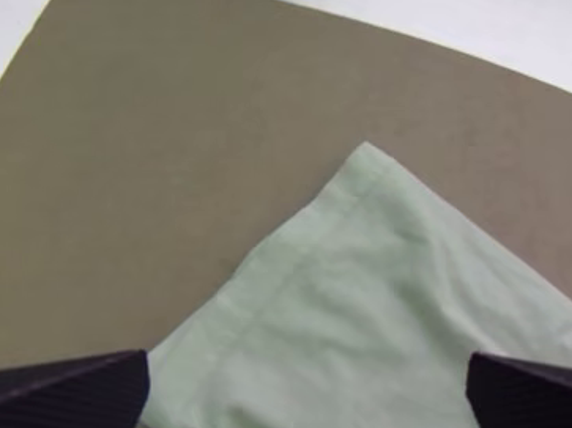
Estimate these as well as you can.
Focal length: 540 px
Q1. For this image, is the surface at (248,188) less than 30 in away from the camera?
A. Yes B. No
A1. A

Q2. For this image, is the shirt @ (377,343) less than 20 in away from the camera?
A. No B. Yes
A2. B

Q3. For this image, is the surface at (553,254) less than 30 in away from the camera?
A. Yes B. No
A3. A

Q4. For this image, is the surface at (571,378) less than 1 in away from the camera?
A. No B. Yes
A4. A

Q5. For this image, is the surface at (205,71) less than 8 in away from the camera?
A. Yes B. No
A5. B

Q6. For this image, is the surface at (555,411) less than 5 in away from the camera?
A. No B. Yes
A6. B

